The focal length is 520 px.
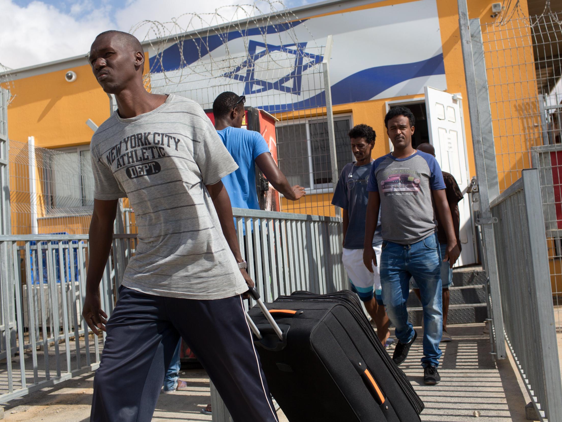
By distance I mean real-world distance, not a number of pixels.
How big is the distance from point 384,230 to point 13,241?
3058mm

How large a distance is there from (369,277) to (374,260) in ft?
1.21

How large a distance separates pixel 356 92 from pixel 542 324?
20.6 feet

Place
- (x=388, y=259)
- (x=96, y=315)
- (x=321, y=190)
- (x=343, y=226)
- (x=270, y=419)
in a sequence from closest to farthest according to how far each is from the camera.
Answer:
(x=270, y=419) < (x=96, y=315) < (x=388, y=259) < (x=343, y=226) < (x=321, y=190)

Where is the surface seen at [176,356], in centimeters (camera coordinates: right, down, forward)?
(-83, 115, 408)

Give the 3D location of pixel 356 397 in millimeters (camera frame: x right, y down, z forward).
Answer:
(331, 819, 2286)

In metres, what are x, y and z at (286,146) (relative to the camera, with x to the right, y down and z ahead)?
(0.07, -0.80, 6.45)

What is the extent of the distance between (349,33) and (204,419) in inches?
266

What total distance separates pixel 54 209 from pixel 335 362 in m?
8.24

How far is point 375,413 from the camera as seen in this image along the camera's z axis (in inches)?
92.2

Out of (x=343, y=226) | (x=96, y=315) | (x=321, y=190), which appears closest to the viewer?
(x=96, y=315)

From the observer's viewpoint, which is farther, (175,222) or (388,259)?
(388,259)

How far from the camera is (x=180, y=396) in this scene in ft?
13.2

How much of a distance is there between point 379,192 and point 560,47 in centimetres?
706

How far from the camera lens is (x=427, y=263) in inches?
157

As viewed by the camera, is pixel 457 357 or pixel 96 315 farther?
pixel 457 357

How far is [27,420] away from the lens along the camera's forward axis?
374 cm

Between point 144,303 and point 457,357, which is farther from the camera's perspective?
point 457,357

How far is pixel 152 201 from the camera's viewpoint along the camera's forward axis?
203 cm

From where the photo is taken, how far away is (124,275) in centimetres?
206

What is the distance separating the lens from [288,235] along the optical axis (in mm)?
3565

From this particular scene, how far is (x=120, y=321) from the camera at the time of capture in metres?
2.00

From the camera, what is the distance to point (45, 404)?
4.15m
